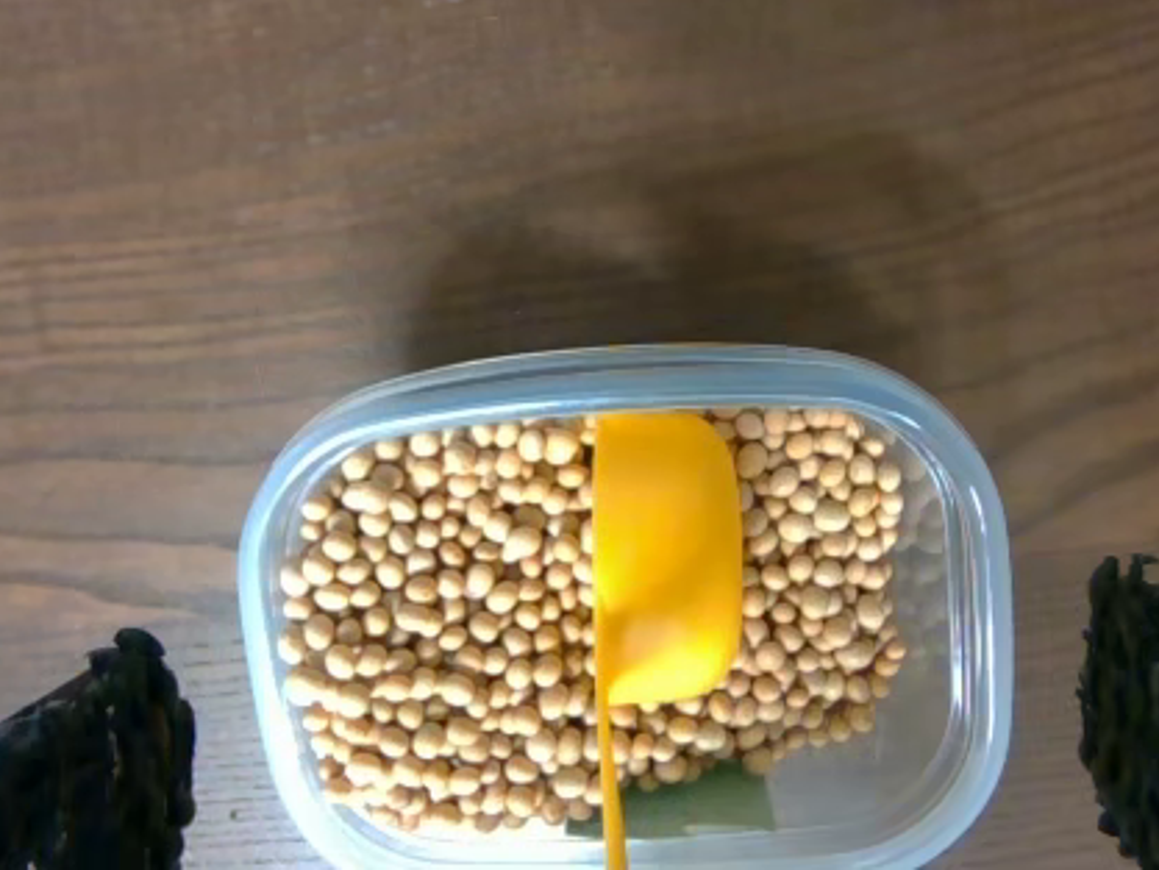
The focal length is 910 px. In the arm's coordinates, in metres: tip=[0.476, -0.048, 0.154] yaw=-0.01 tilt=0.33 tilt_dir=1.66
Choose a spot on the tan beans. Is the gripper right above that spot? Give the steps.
Tan beans: at (471, 596)
Where the gripper would land: (619, 480)
Error right in the image ≈ -0.033 m
Error up in the image ≈ -0.027 m
Image right, in the arm's axes = (cos(yaw), sin(yaw)) = (cos(-0.01), sin(-0.01)) = (1.000, -0.010)
Image up, in the arm's axes = (-sin(yaw), cos(yaw)) = (0.010, 1.000)
Move = error right × image right + error up × image up = -0.033 × (1.000, -0.010) + (-0.027) × (0.010, 1.000) = (-0.033, -0.027) m
Target = tip + move = (0.476, -0.048) + (-0.033, -0.027) = (0.443, -0.075) m
Length of the move = √((-0.033)² + (-0.027)²) = 0.043 m
Lined up (within 0.02 m)? 0.043 ≥ 0.02, so no
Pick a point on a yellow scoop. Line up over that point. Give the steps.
Yellow scoop: at (665, 551)
Where the gripper would land: (619, 480)
Error right in the image ≈ 0.010 m
Error up in the image ≈ -0.015 m
Image right, in the arm's axes = (cos(yaw), sin(yaw)) = (cos(-0.01), sin(-0.01)) = (1.000, -0.010)
Image up, in the arm's axes = (-sin(yaw), cos(yaw)) = (0.010, 1.000)
Move = error right × image right + error up × image up = 0.010 × (1.000, -0.010) + (-0.015) × (0.010, 1.000) = (0.010, -0.015) m
Target = tip + move = (0.476, -0.048) + (0.010, -0.015) = (0.486, -0.063) m
Length of the move = √(0.010² + (-0.015)²) = 0.018 m
Lined up before moving (within 0.02 m)? 0.018 < 0.02, so yes
